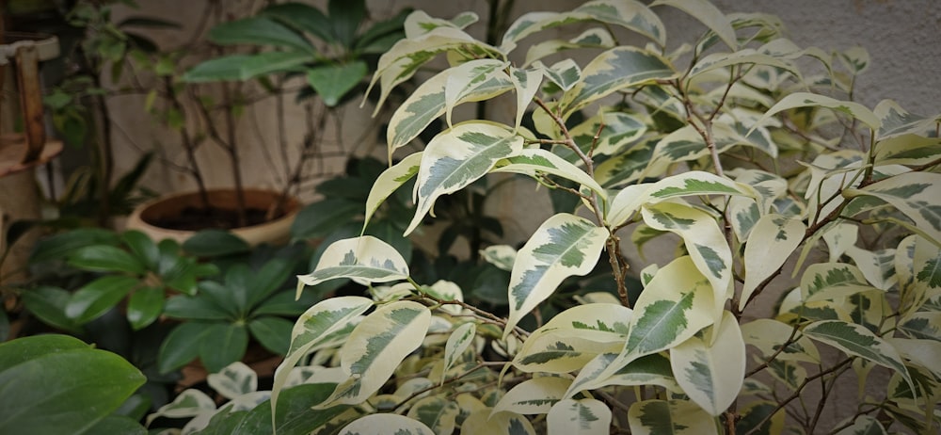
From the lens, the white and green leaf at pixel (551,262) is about 37 cm away.
